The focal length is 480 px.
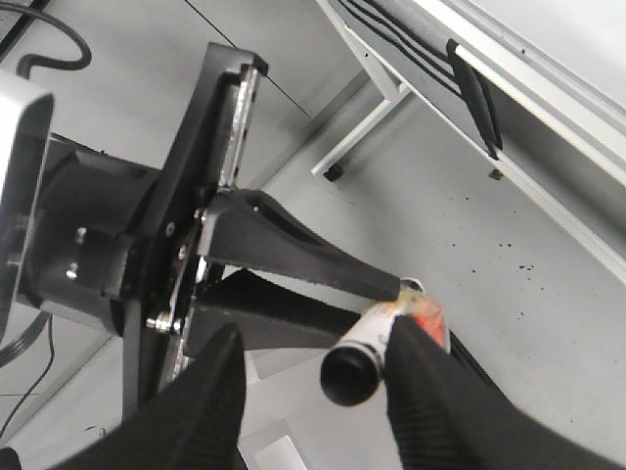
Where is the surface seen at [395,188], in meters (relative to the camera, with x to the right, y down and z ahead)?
(0.208, -0.096, 1.269)

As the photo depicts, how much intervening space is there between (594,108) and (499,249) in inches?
33.75

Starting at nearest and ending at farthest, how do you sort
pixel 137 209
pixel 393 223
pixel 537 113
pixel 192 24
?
pixel 137 209 < pixel 537 113 < pixel 192 24 < pixel 393 223

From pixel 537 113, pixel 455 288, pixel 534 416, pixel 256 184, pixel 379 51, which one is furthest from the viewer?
pixel 256 184

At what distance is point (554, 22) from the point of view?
10.38 inches

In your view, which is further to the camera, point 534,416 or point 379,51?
point 534,416

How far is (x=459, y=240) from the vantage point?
1154 millimetres

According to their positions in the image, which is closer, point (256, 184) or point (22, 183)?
point (22, 183)

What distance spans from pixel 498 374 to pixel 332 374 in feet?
3.422

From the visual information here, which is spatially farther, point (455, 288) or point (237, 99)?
point (455, 288)

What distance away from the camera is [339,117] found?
140.0 cm

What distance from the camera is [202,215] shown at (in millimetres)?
171

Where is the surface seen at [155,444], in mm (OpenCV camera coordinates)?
(-23, 31, 67)

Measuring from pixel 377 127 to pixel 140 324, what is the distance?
1.234 meters

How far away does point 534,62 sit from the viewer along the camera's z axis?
1.038 feet

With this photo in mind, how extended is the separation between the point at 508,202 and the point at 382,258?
0.329 metres

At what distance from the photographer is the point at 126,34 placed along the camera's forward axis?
86.1 cm

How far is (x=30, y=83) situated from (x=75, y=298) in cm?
8.3

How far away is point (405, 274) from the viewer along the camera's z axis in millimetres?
1195

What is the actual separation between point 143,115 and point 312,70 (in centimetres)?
42.2

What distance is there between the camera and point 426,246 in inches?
46.79

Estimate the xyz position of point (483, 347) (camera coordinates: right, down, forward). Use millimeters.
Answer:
(369, 271, 1068)

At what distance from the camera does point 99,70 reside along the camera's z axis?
88.4 cm
